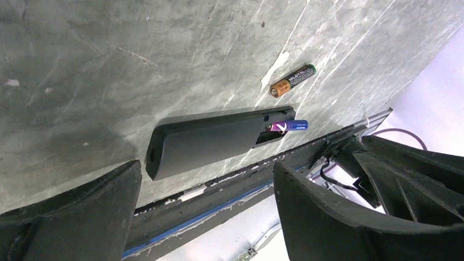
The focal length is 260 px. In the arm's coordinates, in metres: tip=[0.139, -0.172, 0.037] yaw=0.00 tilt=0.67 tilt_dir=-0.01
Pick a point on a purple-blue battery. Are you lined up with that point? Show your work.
Purple-blue battery: at (296, 125)
Going straight down, the gripper lands at: (185, 143)
Gap right in the image ≈ 0.112 m
Gap up in the image ≈ -0.053 m, ignoring height (the point only appears above the landing spot because of the viewpoint)
Image right, in the arm's axes = (cos(yaw), sin(yaw)) = (cos(0.00), sin(0.00)) = (1.000, 0.000)
Image up, in the arm's axes = (-sin(yaw), cos(yaw)) = (0.000, 1.000)
Move = gap right · image right + gap up · image up = 0.112 · (1.000, 0.000) + (-0.053) · (0.000, 1.000) = (0.112, -0.053) m
Target = tip + move = (0.139, -0.172) + (0.112, -0.053) = (0.251, -0.225) m
Length of the move = √(0.112² + (-0.053)²) = 0.124 m
Lined up (within 0.02 m)? 0.124 ≥ 0.02, so no
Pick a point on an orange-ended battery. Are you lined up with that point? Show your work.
Orange-ended battery: at (299, 76)
Going straight down, the gripper lands at: (185, 143)
Gap right in the image ≈ 0.107 m
Gap up in the image ≈ 0.001 m
Image right, in the arm's axes = (cos(yaw), sin(yaw)) = (cos(0.00), sin(0.00)) = (1.000, 0.000)
Image up, in the arm's axes = (-sin(yaw), cos(yaw)) = (0.000, 1.000)
Move = gap right · image right + gap up · image up = 0.107 · (1.000, 0.000) + 0.001 · (0.000, 1.000) = (0.107, 0.001) m
Target = tip + move = (0.139, -0.172) + (0.107, 0.001) = (0.246, -0.171) m
Length of the move = √(0.107² + 0.001²) = 0.107 m
Lined up (within 0.02 m)? 0.107 ≥ 0.02, so no
